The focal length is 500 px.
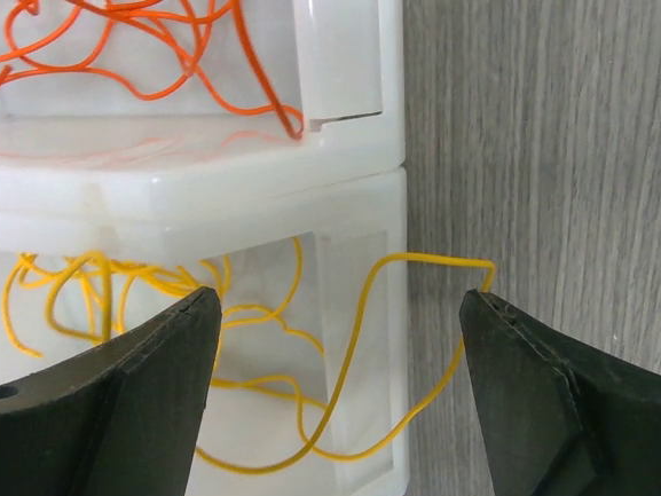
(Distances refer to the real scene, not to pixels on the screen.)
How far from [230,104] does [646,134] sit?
0.428 ft

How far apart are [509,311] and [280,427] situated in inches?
4.85

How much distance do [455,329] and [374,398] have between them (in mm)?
45

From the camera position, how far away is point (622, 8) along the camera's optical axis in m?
0.13

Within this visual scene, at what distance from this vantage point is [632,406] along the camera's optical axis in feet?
0.20

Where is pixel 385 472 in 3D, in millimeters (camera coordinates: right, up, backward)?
(19, -77, -171)

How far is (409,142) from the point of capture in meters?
0.16

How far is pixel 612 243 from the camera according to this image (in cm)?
15.0

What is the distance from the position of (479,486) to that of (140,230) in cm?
17.7

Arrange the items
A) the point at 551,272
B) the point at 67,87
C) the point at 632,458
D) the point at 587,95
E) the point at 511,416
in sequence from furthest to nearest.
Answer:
1. the point at 67,87
2. the point at 551,272
3. the point at 587,95
4. the point at 511,416
5. the point at 632,458

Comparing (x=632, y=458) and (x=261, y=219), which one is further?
(x=261, y=219)

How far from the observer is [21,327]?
0.23 meters

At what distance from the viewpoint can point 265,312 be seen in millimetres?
201

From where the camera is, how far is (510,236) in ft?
0.53

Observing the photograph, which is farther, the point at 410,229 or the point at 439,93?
the point at 410,229

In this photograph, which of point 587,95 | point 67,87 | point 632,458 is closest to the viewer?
point 632,458

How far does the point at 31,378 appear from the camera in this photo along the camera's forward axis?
0.09m

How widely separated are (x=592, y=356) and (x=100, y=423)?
8.5 centimetres

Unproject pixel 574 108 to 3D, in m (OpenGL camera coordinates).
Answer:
(0.071, 0.041, -0.139)

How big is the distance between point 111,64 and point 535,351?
168mm

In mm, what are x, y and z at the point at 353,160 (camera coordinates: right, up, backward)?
(6, 23, -128)

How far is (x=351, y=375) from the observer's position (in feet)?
0.48

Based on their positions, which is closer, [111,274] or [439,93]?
[439,93]
